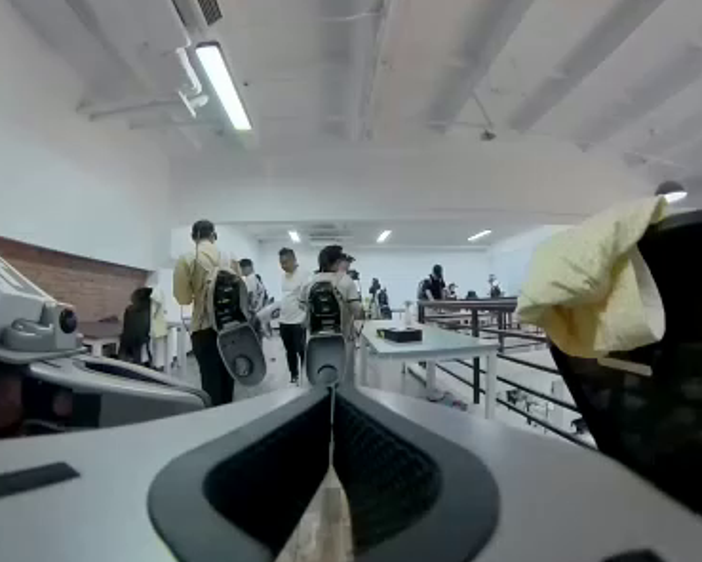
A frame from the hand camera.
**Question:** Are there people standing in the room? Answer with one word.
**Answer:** Yes

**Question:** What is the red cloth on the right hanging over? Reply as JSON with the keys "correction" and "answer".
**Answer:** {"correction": "The cloth on the right is pale yellow, not red.", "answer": "It is hanging over a black object."}

**Question:** I'm checking: point column 436, row 180 further than 6m from the camera?
**Answer:** No.

**Question:** How far does point column 231, row 197 lie from the point of view of this shot? I need it in metres. A rough figure will do.
**Answer:** About 4.0m.

**Question:** Checking: how far is point column 446, row 322 from my camera right now? I need it in metres. A rough figure will do.
**Answer:** About 3.7m.

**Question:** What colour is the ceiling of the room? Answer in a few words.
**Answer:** White

**Question:** Find the depth of the clothing at pixel column 596, row 281. I need it in metres. A rough figure will do.
**Answer:** About 0.2m.

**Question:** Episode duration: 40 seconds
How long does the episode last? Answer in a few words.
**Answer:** 40 seconds

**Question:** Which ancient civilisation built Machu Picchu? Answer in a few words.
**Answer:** The Inca

